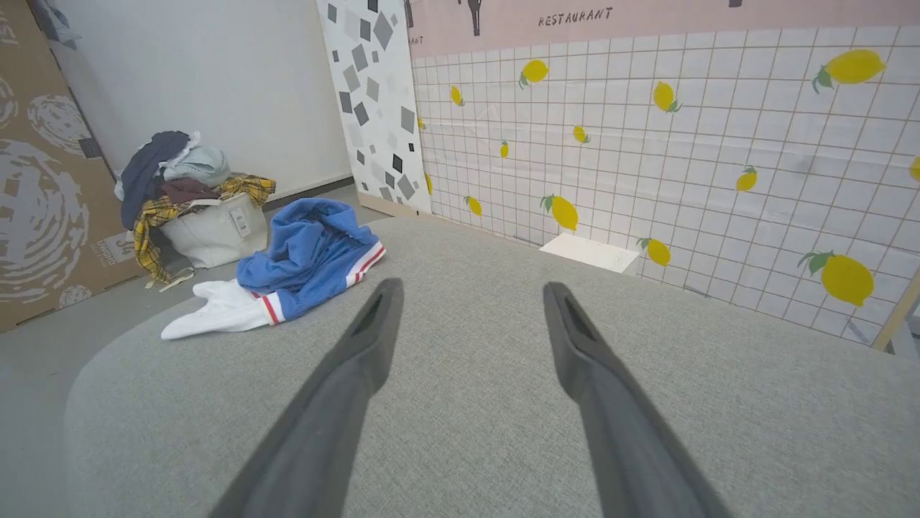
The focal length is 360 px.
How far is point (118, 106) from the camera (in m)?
1.34
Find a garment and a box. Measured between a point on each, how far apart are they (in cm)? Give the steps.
Garment: at (141, 180), depth ≈ 119.0 cm
Box: at (65, 239), depth ≈ 122.0 cm
Offset in the image plane ≈ 39.2 cm
Depth offset = 122.0 − 119.0 = 3.0 cm
Total distance = √(offset in the image plane² + depth offset²) = √(39.2² + 3.0²) = 39.3 cm
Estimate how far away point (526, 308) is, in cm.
36.9
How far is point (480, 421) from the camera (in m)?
0.26
